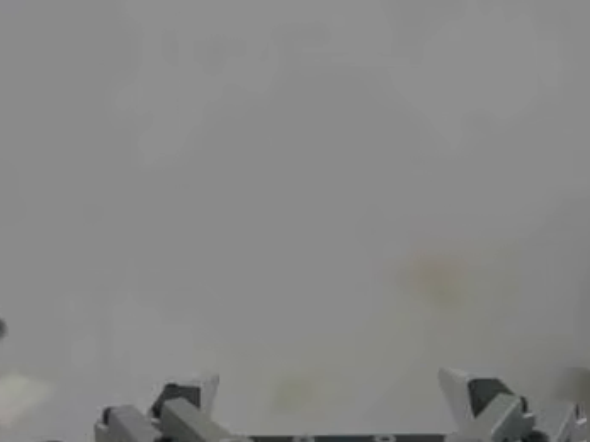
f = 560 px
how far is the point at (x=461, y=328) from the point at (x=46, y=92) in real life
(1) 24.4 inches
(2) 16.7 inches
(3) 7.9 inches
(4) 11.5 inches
(1)
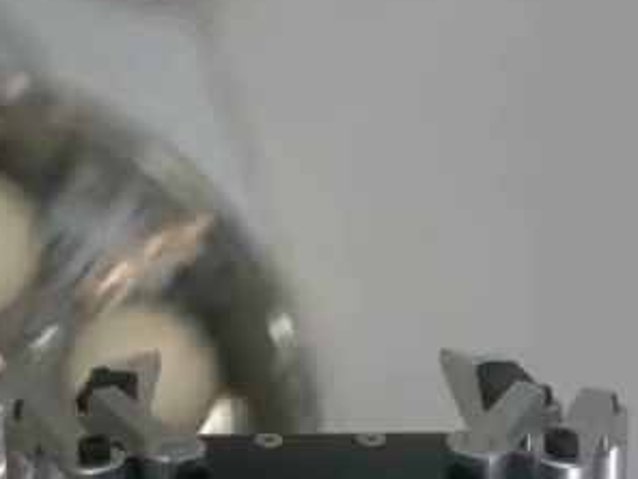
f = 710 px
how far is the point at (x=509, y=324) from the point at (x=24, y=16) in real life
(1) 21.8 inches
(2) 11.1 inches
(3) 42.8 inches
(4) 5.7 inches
(1)
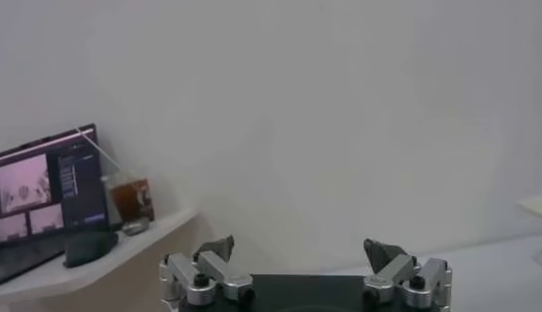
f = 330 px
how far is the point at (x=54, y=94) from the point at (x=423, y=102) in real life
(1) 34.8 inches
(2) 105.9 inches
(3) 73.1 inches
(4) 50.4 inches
(1)
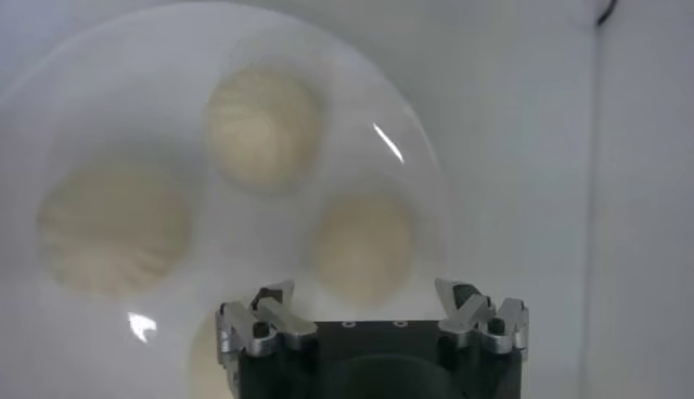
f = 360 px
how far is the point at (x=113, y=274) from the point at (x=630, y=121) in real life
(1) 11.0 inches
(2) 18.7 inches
(2)
